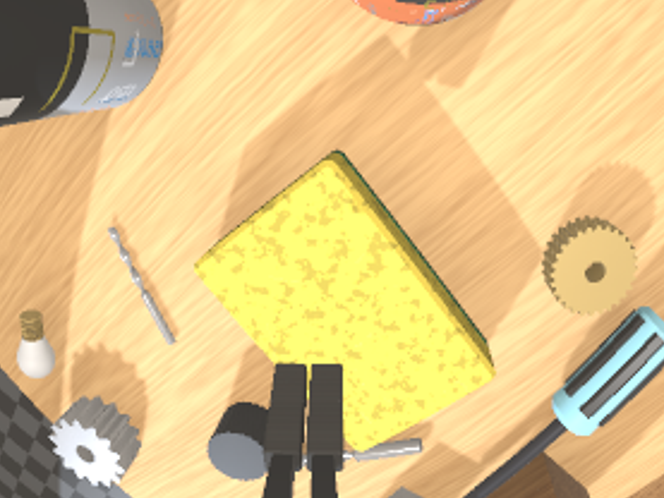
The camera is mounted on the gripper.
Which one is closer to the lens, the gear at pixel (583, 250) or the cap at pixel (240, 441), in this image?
the gear
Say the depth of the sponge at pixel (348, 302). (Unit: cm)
18.2 centimetres
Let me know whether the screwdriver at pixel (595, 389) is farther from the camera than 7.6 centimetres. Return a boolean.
true
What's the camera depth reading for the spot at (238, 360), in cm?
22.8 centimetres
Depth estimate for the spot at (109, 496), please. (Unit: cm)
27.6 centimetres
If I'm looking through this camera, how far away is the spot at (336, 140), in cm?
19.1 centimetres
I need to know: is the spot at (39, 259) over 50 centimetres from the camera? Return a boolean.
false
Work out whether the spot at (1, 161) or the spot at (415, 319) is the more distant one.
the spot at (1, 161)
